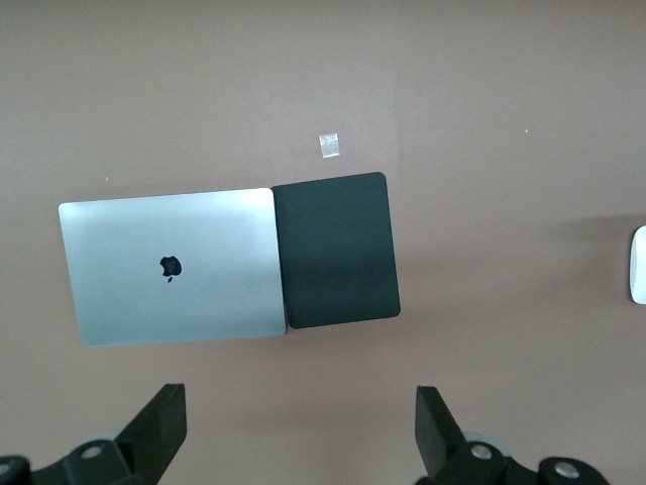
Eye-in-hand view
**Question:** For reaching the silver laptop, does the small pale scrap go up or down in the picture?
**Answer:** Down

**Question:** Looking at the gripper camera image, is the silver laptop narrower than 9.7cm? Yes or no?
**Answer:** No

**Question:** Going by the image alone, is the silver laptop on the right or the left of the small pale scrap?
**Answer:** Left

